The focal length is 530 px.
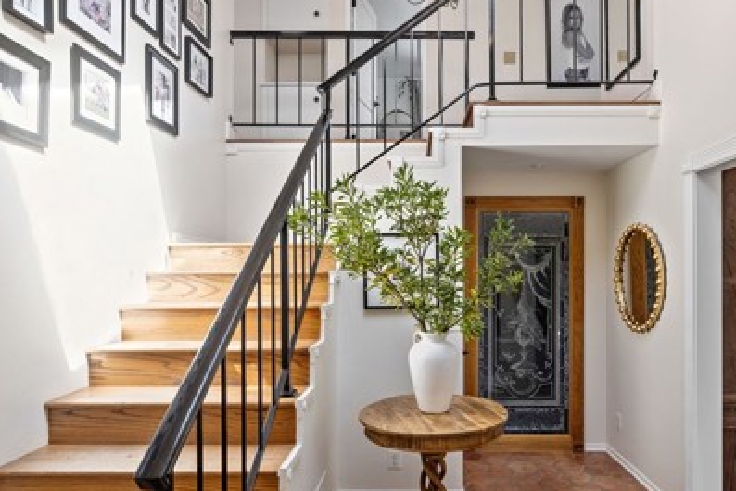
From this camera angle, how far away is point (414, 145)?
156 inches

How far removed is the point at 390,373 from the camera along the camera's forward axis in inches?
132

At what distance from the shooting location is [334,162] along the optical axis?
3.82 meters

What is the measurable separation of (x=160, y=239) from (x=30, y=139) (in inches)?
41.7

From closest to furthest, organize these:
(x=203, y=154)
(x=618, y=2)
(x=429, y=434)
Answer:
(x=429, y=434)
(x=203, y=154)
(x=618, y=2)

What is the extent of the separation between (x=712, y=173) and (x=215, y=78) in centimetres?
338

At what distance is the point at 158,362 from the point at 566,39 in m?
4.76

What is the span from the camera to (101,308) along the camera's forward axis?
2585mm

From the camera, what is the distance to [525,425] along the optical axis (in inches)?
170

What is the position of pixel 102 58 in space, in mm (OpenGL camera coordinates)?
(-1234, 875, -2738)

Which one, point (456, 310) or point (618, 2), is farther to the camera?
point (618, 2)

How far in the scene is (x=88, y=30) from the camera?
8.54 ft

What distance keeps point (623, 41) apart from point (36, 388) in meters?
5.43

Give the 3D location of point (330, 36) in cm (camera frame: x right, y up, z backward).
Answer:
(-26, 158, -423)

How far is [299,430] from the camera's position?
2078 mm

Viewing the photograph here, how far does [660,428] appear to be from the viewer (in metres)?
3.15

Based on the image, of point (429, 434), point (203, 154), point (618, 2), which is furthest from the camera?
point (618, 2)

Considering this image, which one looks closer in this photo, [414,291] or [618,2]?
[414,291]

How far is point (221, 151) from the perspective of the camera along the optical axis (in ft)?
13.3

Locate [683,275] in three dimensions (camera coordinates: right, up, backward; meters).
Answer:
(1.81, -0.17, -2.88)

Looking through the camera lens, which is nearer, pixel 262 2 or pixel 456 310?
pixel 456 310

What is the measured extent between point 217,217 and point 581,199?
2874 millimetres

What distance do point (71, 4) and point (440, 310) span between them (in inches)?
82.6
